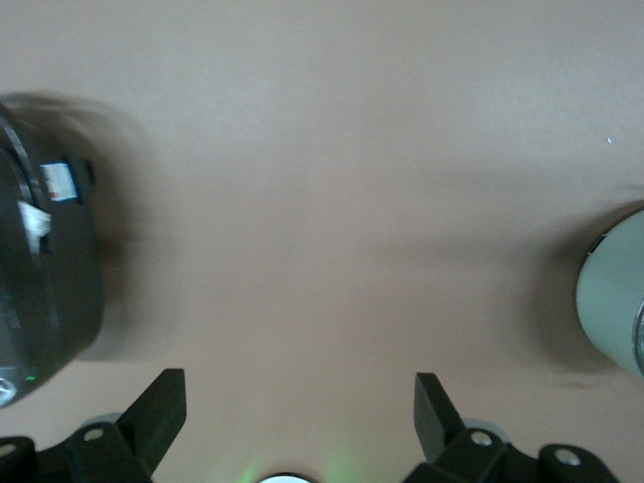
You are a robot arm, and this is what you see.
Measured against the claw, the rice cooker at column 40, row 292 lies left.
